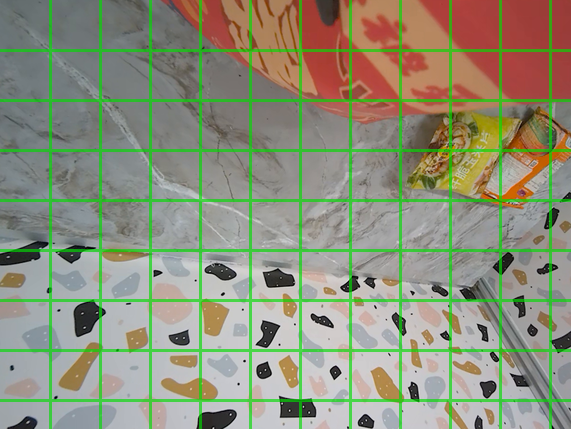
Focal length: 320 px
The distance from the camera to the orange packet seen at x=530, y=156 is 42 centimetres.
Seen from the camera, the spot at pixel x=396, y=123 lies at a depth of 40 centimetres.
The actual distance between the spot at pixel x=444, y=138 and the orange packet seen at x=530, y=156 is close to 17 centimetres.
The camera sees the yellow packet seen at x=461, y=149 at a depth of 38 centimetres.
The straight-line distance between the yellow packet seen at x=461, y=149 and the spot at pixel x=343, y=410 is 38 centimetres.
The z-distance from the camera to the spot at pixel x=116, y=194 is 43 centimetres.
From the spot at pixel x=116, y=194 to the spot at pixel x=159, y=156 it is 8 centimetres.
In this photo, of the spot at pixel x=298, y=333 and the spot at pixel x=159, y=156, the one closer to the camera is the spot at pixel x=159, y=156.
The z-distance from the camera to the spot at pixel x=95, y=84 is 34 centimetres.
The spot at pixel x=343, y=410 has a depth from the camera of 48 centimetres.
